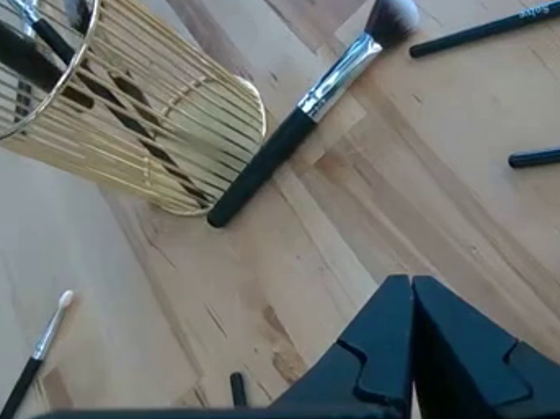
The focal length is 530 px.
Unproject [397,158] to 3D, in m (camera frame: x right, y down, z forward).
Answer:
(0.051, -0.022, 0.223)

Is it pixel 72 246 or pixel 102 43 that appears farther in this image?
pixel 72 246

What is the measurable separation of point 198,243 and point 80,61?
0.109 m

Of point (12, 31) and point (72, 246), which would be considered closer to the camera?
point (12, 31)

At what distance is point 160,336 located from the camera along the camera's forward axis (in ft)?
0.877

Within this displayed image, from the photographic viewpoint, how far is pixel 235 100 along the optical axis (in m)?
0.273

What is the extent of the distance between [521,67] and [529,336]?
0.107 metres

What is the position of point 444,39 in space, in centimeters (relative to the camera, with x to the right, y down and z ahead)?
(7.2, -7.5, 22.3)

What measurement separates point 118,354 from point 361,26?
201mm

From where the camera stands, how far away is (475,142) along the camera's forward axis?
20.5cm

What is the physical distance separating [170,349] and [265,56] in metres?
0.155

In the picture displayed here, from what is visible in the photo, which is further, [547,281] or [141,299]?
[141,299]

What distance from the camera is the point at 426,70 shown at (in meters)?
0.226

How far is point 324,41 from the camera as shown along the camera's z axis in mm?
264

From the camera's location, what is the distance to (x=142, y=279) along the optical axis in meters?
0.284

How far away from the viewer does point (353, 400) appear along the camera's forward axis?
59mm

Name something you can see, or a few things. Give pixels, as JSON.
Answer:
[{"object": "round gold wire cup", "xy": [105, 90]}]

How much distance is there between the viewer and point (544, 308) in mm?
174
